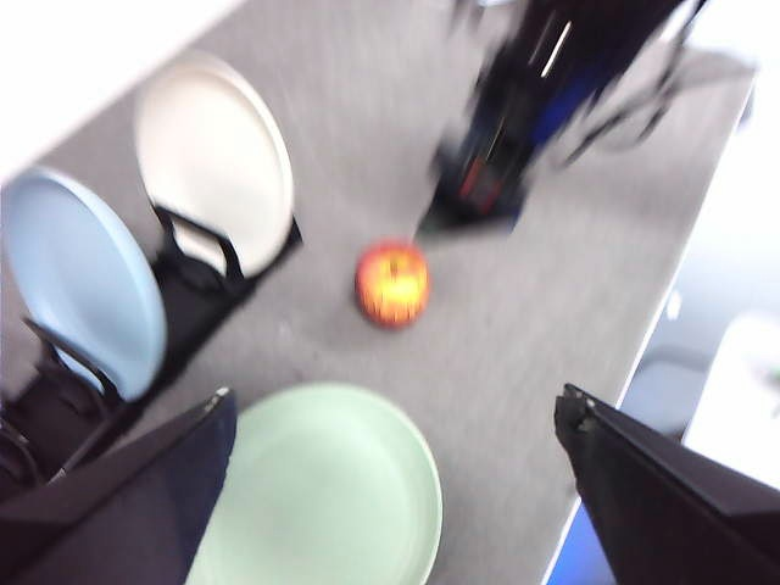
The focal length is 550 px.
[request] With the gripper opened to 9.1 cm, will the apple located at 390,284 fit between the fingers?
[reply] yes
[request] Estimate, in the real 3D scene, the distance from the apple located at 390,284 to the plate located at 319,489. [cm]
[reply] approx. 18.0 cm
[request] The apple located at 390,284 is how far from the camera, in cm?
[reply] approx. 48.8 cm
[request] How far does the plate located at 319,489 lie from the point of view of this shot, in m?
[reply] approx. 0.446 m
